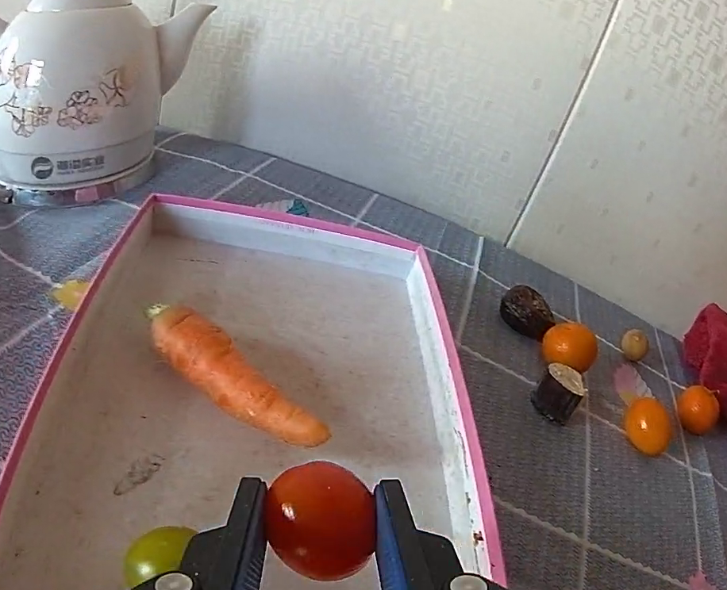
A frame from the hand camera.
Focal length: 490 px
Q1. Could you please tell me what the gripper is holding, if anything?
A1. The gripper is holding a round red tomato between its fingers.

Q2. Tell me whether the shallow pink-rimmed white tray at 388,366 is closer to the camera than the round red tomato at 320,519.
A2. Nope

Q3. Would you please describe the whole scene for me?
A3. A gripper holds a red tomato over a white tray with a pink rim, which also contains a carrot and a small green fruit or vegetable. The tray rests on a grey patterned cloth, with a white floral kettle to the left and several small orange and dark items to the right. A light patterned wall is in the background.

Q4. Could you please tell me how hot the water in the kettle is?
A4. I'm sorry, but I can't tell the temperature of any water in the kettle from this photo.

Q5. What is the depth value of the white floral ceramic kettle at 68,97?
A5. About 26.9 cm.

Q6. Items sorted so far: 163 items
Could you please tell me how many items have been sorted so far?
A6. So far, 163 items have been sorted.

